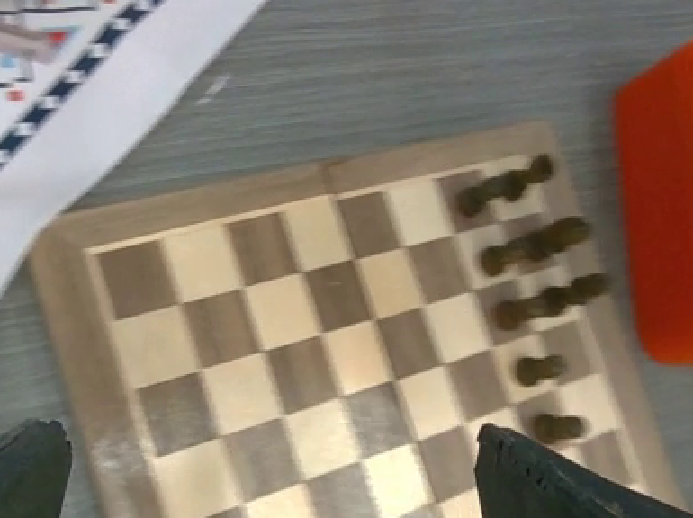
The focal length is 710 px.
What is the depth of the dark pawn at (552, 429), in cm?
34.2
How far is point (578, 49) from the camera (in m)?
0.44
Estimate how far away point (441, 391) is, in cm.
34.3
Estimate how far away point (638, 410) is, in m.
0.38
